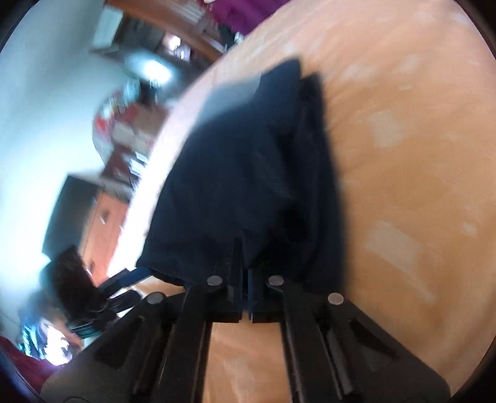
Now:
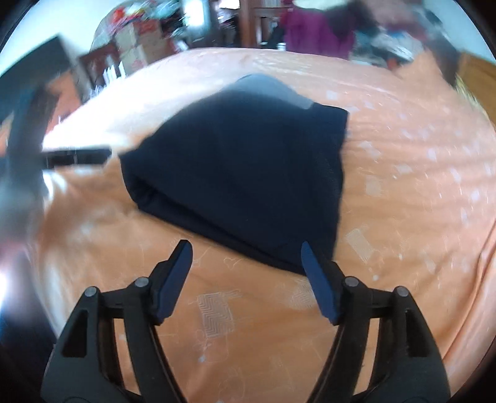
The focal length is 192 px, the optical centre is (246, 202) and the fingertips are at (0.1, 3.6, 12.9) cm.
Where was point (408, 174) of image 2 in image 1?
[418, 68]
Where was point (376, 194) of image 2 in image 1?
[393, 139]
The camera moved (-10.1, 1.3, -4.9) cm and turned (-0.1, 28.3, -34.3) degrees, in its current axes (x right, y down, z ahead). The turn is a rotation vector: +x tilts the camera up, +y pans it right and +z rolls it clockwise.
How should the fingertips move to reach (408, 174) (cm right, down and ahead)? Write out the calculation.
Same point in image 1: (418, 68)
Lens distortion: too large to triangulate
Depth by eye ≈ 21.2 cm
Right of the camera ≈ 24.4 cm
Down from the camera ≈ -4.1 cm
Offset = (right, down, depth) - fingertips = (24.4, -4.1, 21.2) - (0.1, 3.6, 12.9) = (24.3, -7.7, 8.3) cm
Is that point where the fingertips would close? no
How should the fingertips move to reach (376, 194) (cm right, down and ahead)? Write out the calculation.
Same point in image 1: (393, 139)
Lens distortion: large, but it mostly cancels out here
Corrected for the turn = (393, 139) rotated by (0.1, -28.3, 34.3) degrees = (288, 202)
Disparity in x = 288 - 376 = -88 px
Pixels from centre = 288 - 246 = 42 px
Depth = (focal length × move right - pixels from centre × move ahead) / disparity = (192 × (-10.1) - 42 × (-4.9)) / (-88) = (-1939.2 - (-205.8)) / (-88) = -1733.4 / (-88) = 19.7 cm
Right of the camera ≈ 15.9 cm
Down from the camera ≈ -0.9 cm
Offset = (right, down, depth) - fingertips = (15.9, -0.9, 19.7) - (0.1, 3.6, 12.9) = (15.8, -4.5, 6.8) cm
Is that point where the fingertips would close? no
